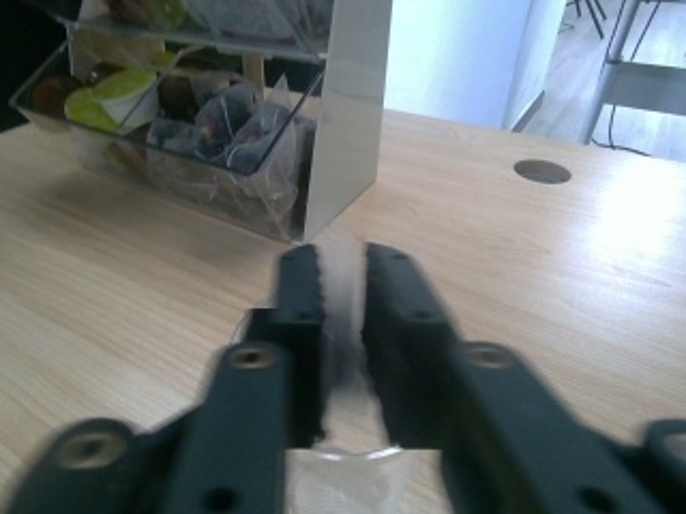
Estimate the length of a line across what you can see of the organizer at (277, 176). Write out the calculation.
Real size ~ 29.1 cm
Edge pixels: (31, 119), (380, 119)
Size in pixels = 380 - 31 = 349 px
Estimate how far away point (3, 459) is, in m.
0.215
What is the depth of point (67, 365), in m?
0.259
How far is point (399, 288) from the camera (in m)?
0.087
